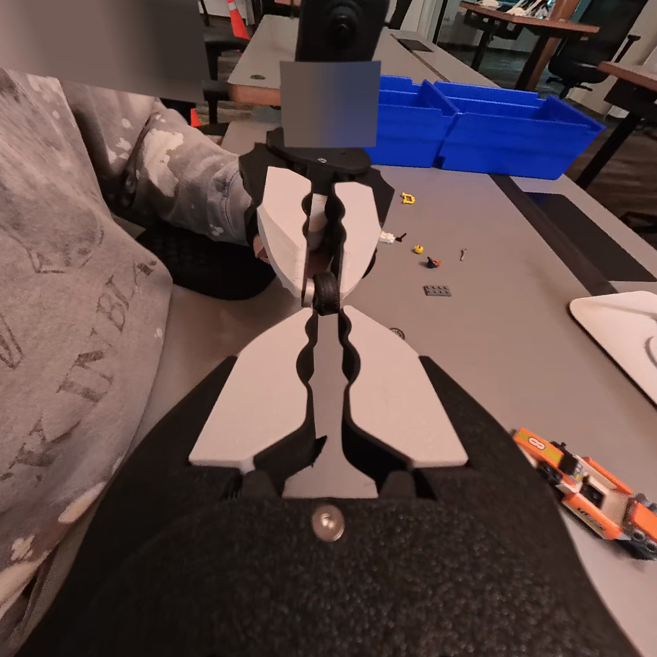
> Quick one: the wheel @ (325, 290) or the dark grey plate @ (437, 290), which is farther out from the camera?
Comparing the dark grey plate @ (437, 290) with the wheel @ (325, 290), the object at greater depth is the dark grey plate.
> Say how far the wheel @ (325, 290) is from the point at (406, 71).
The distance from the wheel @ (325, 290) to the point at (406, 71) is 1.120 meters.
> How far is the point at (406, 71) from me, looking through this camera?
In this image, the depth of the point at (406, 71) is roughly 0.874 meters.
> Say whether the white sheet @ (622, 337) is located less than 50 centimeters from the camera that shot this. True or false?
true
